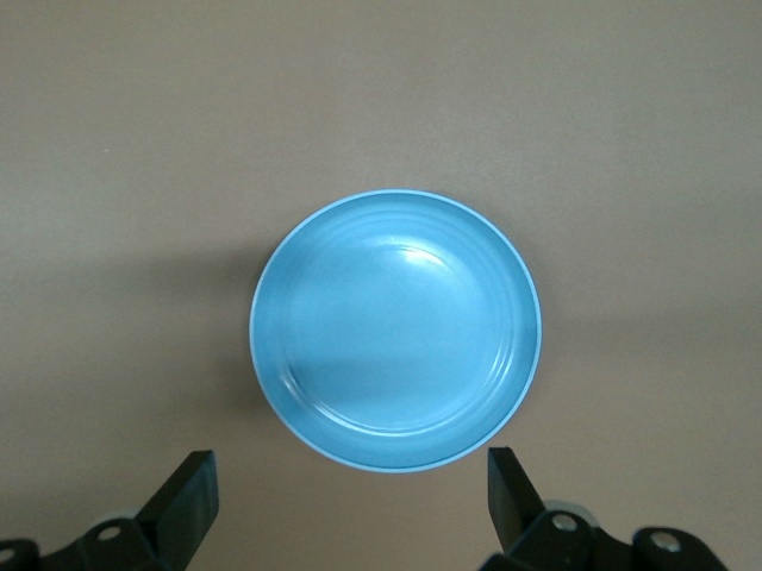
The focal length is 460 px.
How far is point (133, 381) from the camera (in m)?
0.337
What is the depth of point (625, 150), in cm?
32.2
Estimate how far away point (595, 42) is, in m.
0.312
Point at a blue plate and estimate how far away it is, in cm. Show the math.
Position in the image: (395, 330)
Edge pixels: (250, 331), (541, 331)
Apparent size = 541 − 250 = 291 px
Real size ≈ 19.7 cm
Depth = focal length × real size ÷ apparent size = 460 × 19.7 ÷ 291 = 31.1 cm
